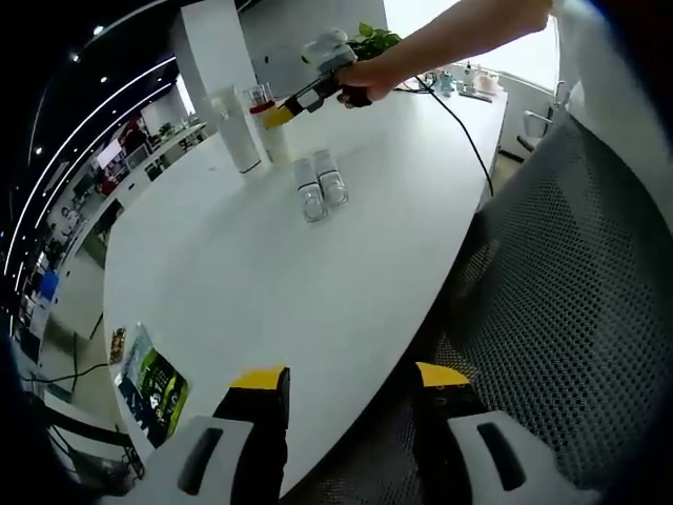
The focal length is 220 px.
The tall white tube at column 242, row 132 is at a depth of 275 millimetres.
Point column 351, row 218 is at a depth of 251 millimetres.
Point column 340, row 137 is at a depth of 411 millimetres.
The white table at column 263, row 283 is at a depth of 217 millimetres.
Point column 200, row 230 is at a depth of 299 millimetres.
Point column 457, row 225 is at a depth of 221 millimetres.
